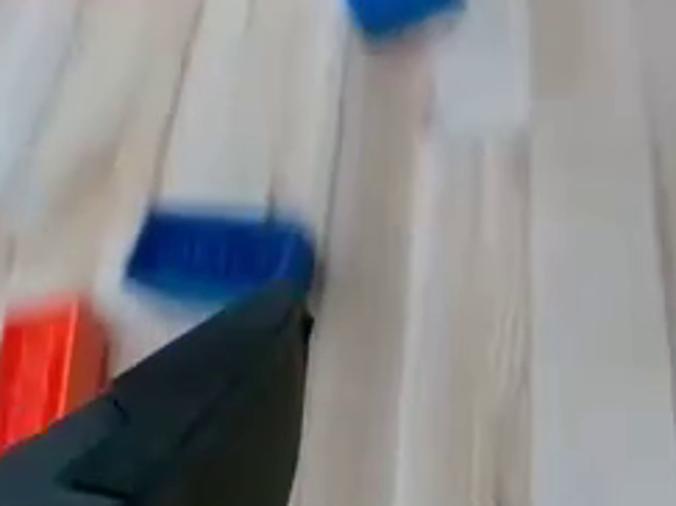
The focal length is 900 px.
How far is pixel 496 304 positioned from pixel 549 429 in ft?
0.152

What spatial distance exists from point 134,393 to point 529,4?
32.3cm

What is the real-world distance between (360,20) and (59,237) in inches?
6.12

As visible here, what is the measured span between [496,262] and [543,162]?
0.043 meters

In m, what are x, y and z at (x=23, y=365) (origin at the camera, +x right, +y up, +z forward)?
(-0.111, -0.039, 0.336)

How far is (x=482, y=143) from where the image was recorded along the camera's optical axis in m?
0.339

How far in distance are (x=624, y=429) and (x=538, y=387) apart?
30 millimetres

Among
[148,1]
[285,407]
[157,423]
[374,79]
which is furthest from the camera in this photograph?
[148,1]

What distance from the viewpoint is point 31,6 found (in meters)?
0.470

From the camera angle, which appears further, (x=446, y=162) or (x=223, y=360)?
(x=446, y=162)

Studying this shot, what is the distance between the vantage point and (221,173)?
14.79 inches

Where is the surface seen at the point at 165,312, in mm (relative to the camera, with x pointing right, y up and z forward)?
(-64, -22, 352)

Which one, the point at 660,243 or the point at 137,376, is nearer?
the point at 137,376

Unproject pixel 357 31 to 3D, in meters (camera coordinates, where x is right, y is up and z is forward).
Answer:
(0.009, 0.097, 0.387)

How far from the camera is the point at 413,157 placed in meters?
0.347

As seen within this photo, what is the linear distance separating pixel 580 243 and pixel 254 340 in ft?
0.779

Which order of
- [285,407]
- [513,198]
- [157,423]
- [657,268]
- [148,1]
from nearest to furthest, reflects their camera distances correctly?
[157,423], [285,407], [657,268], [513,198], [148,1]

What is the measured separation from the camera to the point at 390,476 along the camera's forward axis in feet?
0.962

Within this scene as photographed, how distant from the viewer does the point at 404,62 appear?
371 mm

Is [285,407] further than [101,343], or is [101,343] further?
[101,343]

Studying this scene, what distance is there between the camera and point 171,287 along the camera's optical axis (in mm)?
330

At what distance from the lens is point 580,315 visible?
295mm

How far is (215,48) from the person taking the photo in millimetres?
411
